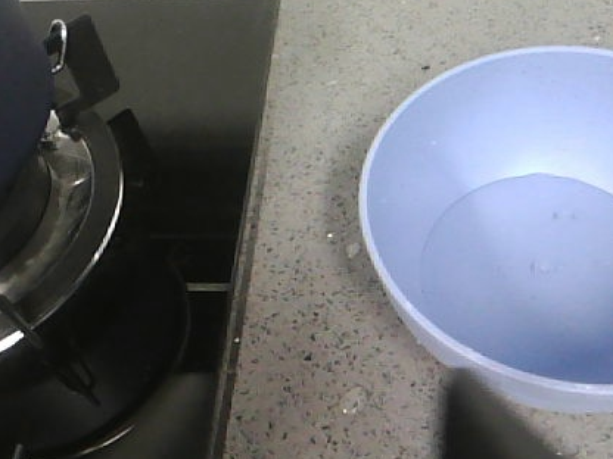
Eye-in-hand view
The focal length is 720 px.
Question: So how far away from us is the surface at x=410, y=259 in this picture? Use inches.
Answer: 12.0 inches.

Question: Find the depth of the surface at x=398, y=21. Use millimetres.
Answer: 418 millimetres.

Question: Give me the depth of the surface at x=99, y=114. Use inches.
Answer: 15.7 inches.

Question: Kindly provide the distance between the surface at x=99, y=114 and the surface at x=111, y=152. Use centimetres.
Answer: 4.4 centimetres.

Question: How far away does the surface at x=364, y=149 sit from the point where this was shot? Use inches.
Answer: 14.4 inches.

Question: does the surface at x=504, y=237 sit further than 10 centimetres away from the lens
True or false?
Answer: True.

